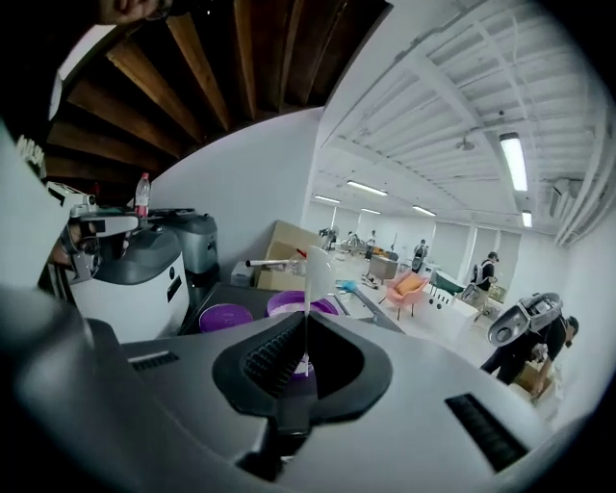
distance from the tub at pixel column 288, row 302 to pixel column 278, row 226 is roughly 1.16 meters
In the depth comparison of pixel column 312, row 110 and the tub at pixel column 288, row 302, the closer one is the tub at pixel column 288, row 302.
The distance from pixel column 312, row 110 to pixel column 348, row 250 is 5.25 meters.
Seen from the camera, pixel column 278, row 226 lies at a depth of 1.45 meters.
